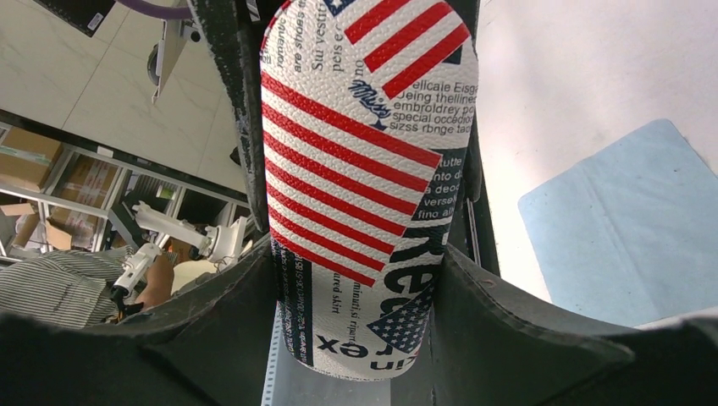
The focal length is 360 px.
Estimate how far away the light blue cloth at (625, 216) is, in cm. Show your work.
Physical size ≈ 13.7 cm
Edges: (602, 150), (662, 317)
Size in pixels = √((662 - 602)² + (317 - 150)²) = 177 px
Distance = focal length · physical size / size in pixels = 360 · 13.7 / 177 = 27.9 cm
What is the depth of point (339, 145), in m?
0.096
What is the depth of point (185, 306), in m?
0.079
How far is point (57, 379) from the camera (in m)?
0.042
